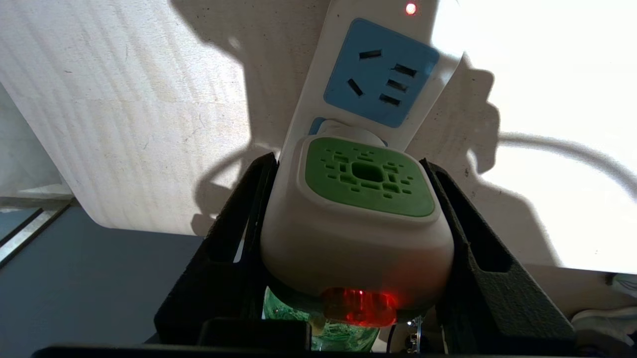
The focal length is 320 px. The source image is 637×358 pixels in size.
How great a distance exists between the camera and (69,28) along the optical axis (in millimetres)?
155

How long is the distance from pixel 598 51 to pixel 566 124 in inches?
1.30

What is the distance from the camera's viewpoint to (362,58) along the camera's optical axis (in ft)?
0.40

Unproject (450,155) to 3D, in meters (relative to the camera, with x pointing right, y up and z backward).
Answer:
(0.069, 0.013, -0.171)

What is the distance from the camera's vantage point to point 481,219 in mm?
88

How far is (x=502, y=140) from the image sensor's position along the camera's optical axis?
159mm

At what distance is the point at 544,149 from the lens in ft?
0.52

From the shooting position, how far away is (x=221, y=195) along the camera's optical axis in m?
0.22

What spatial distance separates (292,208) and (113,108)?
16.3 centimetres

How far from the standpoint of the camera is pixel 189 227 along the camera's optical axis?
0.821 feet

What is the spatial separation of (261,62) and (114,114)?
0.10 meters

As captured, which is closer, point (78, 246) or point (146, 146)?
point (146, 146)

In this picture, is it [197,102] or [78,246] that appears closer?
[197,102]

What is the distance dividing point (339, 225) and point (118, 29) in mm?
152

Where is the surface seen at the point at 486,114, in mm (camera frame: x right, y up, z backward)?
(79, 31, -152)

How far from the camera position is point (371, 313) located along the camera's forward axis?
73 mm

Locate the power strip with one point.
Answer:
(383, 75)

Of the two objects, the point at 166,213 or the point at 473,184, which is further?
the point at 166,213
